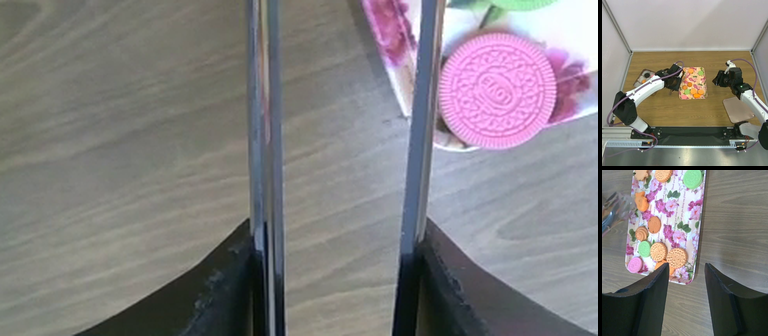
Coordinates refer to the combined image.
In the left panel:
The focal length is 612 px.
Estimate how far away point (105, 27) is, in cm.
24.3
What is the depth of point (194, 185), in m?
0.271
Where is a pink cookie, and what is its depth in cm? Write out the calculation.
Location: (497, 88)
Edge pixels: (497, 32), (497, 149)
Apparent span = 149 - 32 = 117 px
Real span: about 4.5 cm
Depth = focal length * real span / apparent span = 612 * 4.5 / 117 = 23.5 cm
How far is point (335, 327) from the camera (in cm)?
30.1
